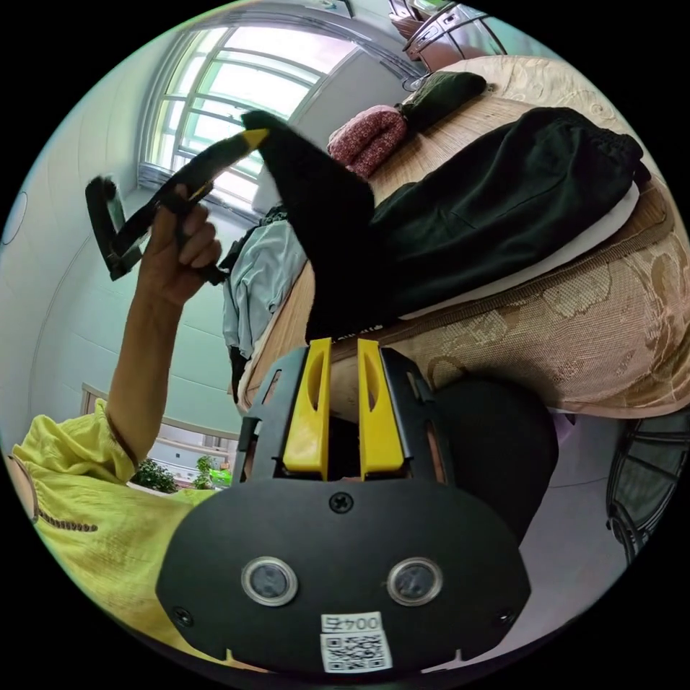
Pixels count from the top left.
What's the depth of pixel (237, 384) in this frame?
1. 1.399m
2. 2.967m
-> 1.
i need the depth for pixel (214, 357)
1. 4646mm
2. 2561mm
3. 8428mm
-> 2.
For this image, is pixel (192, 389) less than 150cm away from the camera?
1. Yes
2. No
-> 2.
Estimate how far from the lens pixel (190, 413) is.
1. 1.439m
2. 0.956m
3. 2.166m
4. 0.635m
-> 3.
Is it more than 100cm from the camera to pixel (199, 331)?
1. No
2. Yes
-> 2.
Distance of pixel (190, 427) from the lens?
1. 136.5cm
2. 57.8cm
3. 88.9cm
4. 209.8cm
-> 4.
